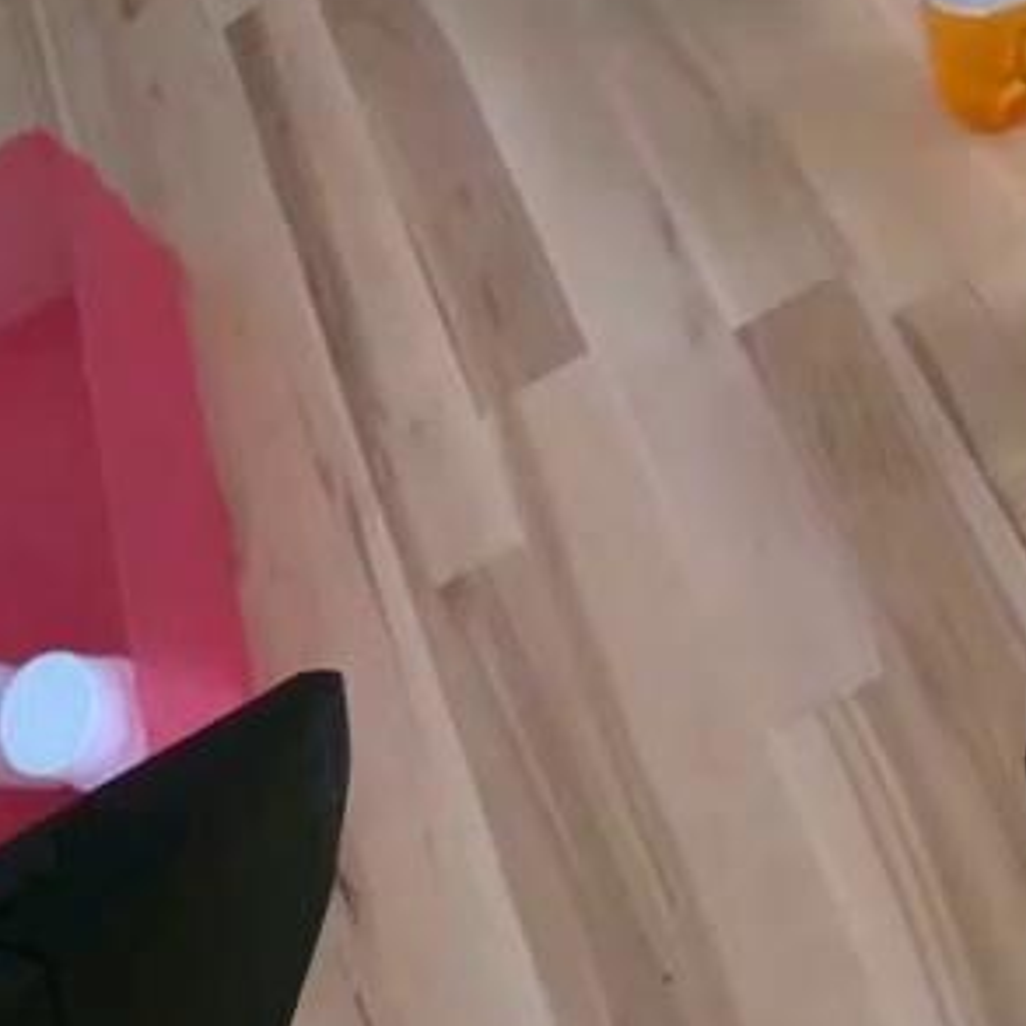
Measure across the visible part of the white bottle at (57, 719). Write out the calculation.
Physical size ≈ 4.0 cm
Endpoints: (1, 719), (138, 719)
Size in pixels = 138 - 1 = 137 px
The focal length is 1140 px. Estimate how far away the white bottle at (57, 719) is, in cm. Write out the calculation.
Distance from the camera = focal length × physical size / size in pixels = 1140 × 4.0 / 137 = 33.3 cm
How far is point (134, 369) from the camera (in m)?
0.39
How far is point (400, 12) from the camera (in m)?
0.45
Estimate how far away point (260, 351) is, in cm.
42.7
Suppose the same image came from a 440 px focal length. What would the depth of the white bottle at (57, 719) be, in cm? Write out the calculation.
Distance from the camera = focal length × physical size / size in pixels = 440 × 4.0 / 137 = 12.8 cm
